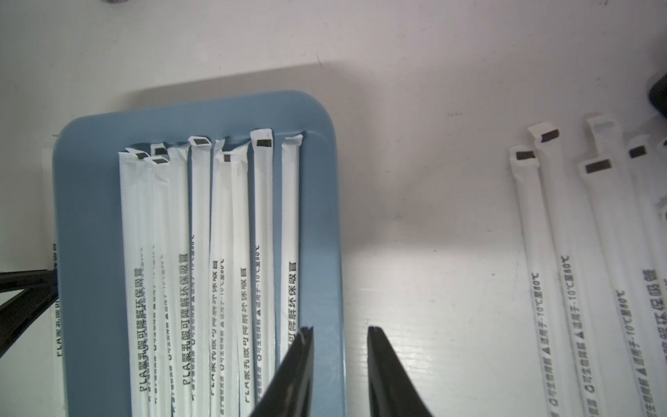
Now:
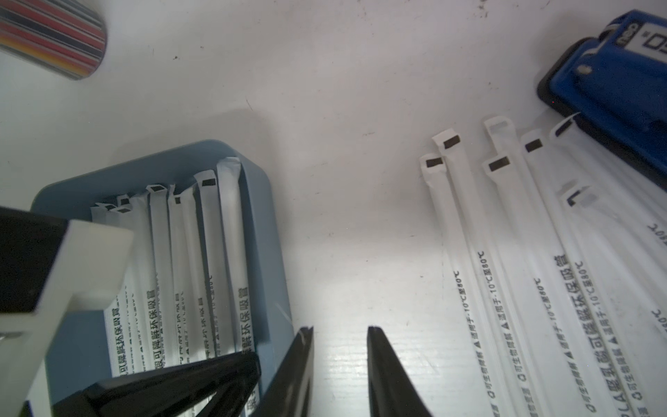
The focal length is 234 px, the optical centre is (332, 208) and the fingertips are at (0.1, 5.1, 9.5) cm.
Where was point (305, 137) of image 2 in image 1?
[381, 108]
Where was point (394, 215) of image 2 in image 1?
[473, 206]
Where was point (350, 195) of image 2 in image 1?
[426, 178]
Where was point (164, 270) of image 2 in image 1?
[202, 234]
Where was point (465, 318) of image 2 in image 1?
[536, 322]
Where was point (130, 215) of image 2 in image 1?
[166, 167]
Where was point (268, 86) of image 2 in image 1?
[345, 44]
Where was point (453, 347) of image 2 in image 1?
[517, 351]
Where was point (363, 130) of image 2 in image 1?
[450, 110]
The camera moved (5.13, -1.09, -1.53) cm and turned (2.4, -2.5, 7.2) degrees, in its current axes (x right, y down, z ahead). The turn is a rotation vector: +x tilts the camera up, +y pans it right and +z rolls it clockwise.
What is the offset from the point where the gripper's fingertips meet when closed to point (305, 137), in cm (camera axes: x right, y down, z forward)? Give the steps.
In image 1: (381, 108)
Lens distortion: small
Without the rotation = (381, 108) rotated by (-2.4, 2.5, -7.2) degrees = (379, 113)
Parallax in x = 379 - 305 = 74 px
Pixels from centre = 379 - 332 = 47 px
Depth = (focal length * move right - pixels from centre * move ahead) / parallax = (234 * 5.13 - 47 * (-1.53)) / 74 = (1200.42 - (-71.91)) / 74 = 1272.33 / 74 = 17.2 cm
Right of the camera ~ -2.0 cm
Down from the camera ~ -4.8 cm
Offset = (right, down, depth) - fingertips = (-2.0, -4.8, 17.2) - (0.1, 5.1, 9.5) = (-2.1, -9.9, 7.7) cm
Would the fingertips close on that exact spot? no
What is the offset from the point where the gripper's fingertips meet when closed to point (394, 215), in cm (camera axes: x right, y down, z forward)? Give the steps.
In image 1: (473, 206)
Lens distortion: small
Without the rotation = (473, 206) rotated by (-2.4, 2.5, -7.2) degrees = (486, 197)
Parallax in x = 486 - 394 = 92 px
Pixels from centre = 486 - 332 = 154 px
Depth = (focal length * move right - pixels from centre * move ahead) / parallax = (234 * 5.13 - 154 * (-1.53)) / 92 = (1200.42 - (-235.62)) / 92 = 1436.04 / 92 = 15.6 cm
Right of the camera = (x - centre x) * depth / focal length = (394 - 332) * 15.6 / 234 = 4.1 cm
Down from the camera = (y - centre y) * depth / focal length = (215 - 208) * 15.6 / 234 = 0.5 cm
Offset = (right, down, depth) - fingertips = (4.1, 0.5, 15.6) - (0.1, 5.1, 9.5) = (4.0, -4.6, 6.1) cm
Would the fingertips close on that exact spot? no
